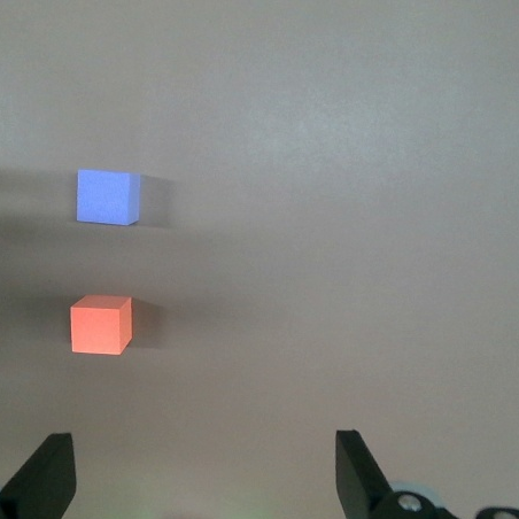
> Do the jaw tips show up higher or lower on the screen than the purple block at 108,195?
lower
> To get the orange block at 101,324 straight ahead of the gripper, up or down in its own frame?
down
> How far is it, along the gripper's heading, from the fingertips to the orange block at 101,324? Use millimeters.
383
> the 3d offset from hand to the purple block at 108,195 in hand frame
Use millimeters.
left: 131, then up: 113, then forward: 364
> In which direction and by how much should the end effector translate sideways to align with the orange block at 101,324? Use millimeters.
left: 150
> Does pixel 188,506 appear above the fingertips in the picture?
no
